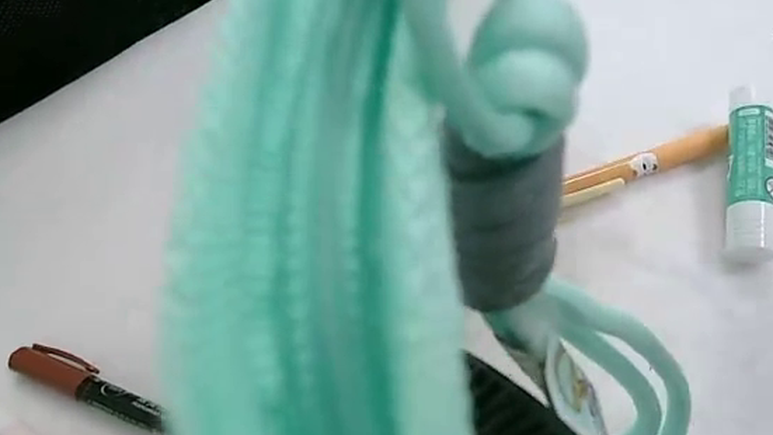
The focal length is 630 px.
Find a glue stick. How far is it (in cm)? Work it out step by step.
Pixel: (752, 119)
Edges: (749, 263), (754, 97)
Size in pixels = √((754 - 749)² + (263 - 97)²) = 166 px
True size ≈ 7.8 cm
Distance = focal length × true size / size in pixels = 630 × 7.8 / 166 = 29.6 cm
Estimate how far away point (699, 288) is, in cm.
27.8
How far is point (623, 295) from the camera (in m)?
0.282
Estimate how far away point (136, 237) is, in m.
0.343
